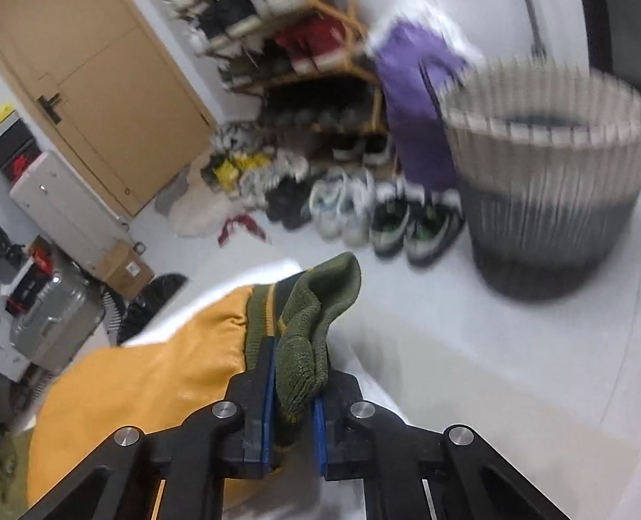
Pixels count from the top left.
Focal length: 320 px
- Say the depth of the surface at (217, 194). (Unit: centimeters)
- 146.1 centimeters.
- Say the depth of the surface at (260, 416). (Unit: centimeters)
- 7.5 centimeters.
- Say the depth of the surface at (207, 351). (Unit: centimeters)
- 17.2 centimeters.
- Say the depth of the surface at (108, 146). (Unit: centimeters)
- 150.3 centimeters.
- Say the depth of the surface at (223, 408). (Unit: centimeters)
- 7.4 centimeters.
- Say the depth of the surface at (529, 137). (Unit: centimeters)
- 33.4 centimeters.
